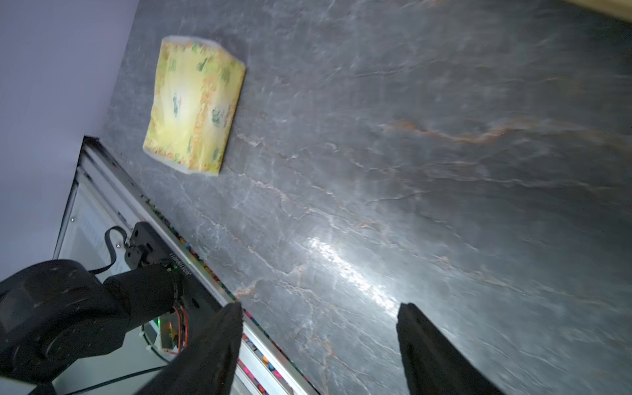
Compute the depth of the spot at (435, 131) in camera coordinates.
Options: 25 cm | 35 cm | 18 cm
18 cm

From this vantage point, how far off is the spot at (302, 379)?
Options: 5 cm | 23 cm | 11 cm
23 cm

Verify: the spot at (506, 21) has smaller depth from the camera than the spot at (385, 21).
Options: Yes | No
Yes

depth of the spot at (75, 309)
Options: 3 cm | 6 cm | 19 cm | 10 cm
19 cm

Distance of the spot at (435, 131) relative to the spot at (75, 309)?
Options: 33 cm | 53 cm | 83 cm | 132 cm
33 cm

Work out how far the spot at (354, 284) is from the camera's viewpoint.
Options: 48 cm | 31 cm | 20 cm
20 cm

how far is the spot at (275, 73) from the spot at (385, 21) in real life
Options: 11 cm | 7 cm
11 cm

